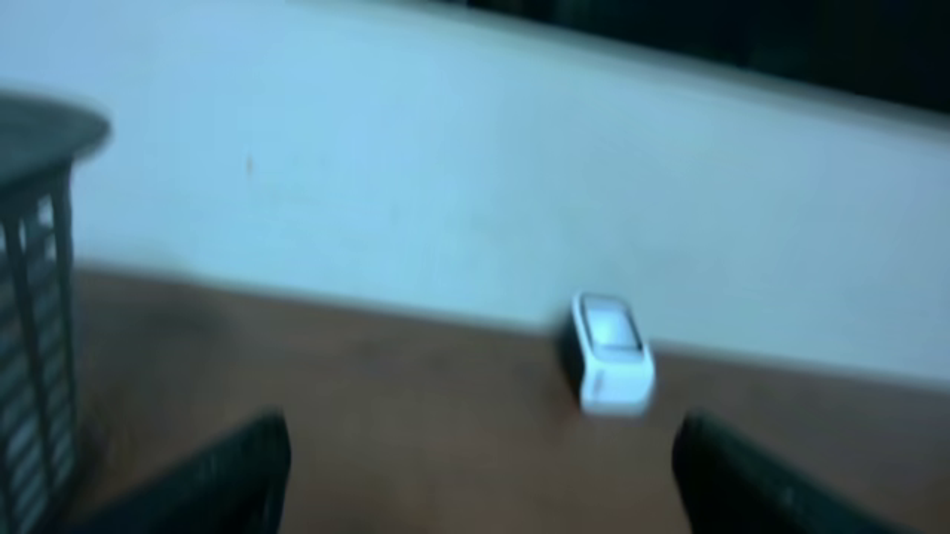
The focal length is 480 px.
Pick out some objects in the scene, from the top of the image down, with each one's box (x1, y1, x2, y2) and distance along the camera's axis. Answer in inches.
gray plastic basket: [0, 92, 108, 534]; 9.2 in
white plastic device: [571, 292, 655, 415]; 21.5 in

